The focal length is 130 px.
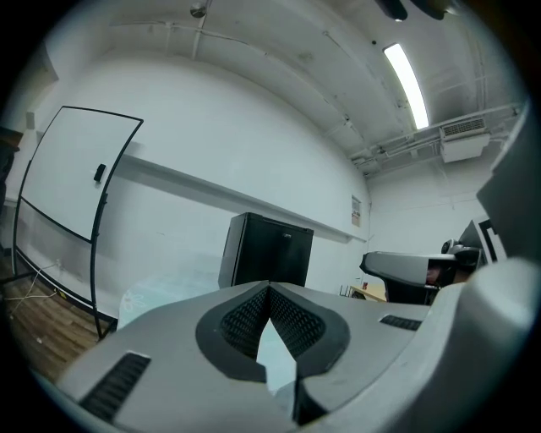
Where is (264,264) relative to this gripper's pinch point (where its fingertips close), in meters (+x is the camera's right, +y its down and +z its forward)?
(-0.039, 0.162, 0.444)

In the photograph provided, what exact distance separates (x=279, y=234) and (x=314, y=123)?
2119mm

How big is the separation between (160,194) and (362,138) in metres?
2.828

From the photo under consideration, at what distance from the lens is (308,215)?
1449 millimetres

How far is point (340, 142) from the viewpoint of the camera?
200.2cm

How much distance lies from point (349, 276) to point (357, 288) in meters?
0.898

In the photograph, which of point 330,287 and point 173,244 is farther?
point 330,287

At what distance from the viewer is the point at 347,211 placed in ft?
6.391

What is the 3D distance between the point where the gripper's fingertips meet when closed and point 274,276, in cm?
51.7

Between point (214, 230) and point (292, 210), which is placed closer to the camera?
point (214, 230)

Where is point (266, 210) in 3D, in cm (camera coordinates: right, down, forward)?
(-4.5, -6.8, 133.6)

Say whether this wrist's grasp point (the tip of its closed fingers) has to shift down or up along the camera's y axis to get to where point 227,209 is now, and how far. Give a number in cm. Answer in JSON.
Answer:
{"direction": "up", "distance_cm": 12.1}

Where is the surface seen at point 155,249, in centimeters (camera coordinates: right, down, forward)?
(-92.3, 26.6, 79.5)

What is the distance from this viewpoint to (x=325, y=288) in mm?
1699

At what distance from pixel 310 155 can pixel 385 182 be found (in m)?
2.150

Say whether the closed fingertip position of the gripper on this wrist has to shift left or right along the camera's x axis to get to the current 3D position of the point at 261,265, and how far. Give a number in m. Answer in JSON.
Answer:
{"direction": "left", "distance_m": 0.050}

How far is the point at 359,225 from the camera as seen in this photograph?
7.118 ft

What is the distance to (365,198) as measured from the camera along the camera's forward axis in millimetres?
2447

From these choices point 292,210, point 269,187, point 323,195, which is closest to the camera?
point 269,187

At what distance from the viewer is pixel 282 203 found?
1272 millimetres

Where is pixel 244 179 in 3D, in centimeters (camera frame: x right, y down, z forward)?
(-23.2, -32.7, 109.0)

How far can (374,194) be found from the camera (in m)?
2.453

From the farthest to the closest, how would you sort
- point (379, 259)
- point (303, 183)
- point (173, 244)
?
point (303, 183) → point (173, 244) → point (379, 259)

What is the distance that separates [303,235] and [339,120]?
2078 millimetres

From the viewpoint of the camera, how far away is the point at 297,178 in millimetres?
1412

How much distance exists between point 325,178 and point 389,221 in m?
1.807

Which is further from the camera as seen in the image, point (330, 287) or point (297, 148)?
point (330, 287)
